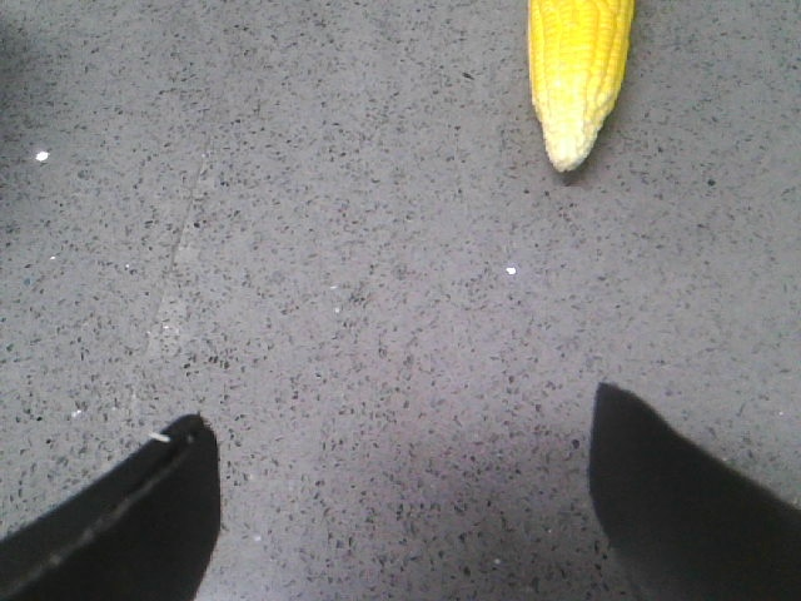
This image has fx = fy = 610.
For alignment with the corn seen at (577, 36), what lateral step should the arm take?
7.5 cm to the right
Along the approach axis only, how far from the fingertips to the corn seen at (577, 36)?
19.8 cm
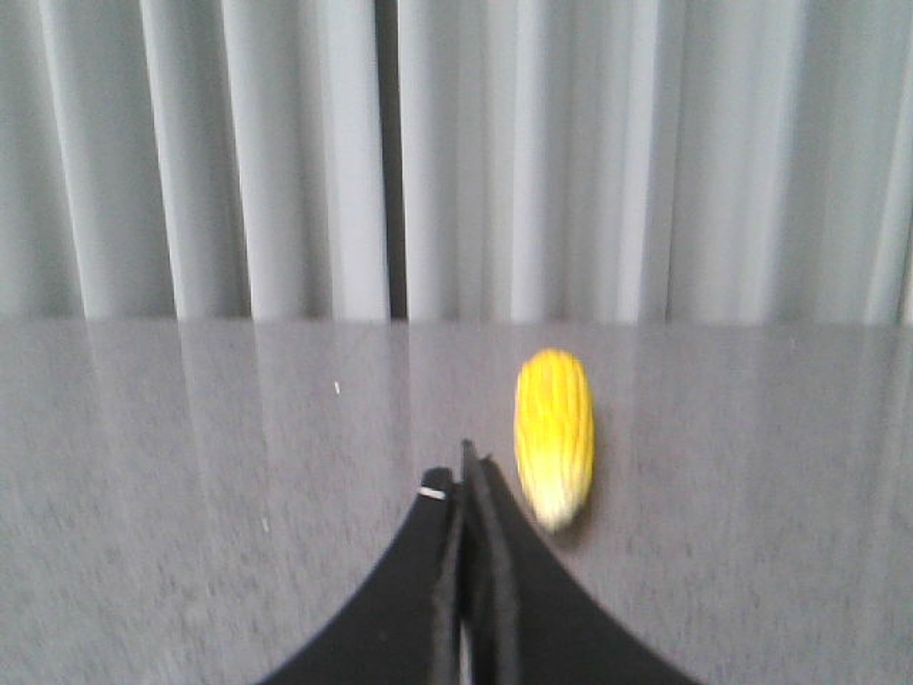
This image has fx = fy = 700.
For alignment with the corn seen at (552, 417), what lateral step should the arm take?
5.4 cm to the right
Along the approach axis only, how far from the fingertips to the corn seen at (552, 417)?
26.9 cm
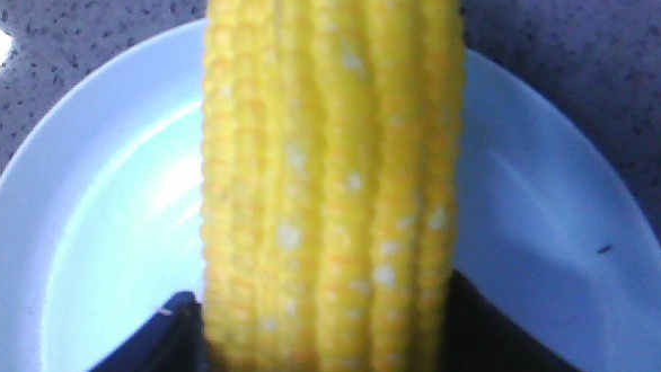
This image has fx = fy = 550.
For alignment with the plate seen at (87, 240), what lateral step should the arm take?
7.1 cm to the left
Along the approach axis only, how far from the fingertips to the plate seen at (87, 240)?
5.2 cm
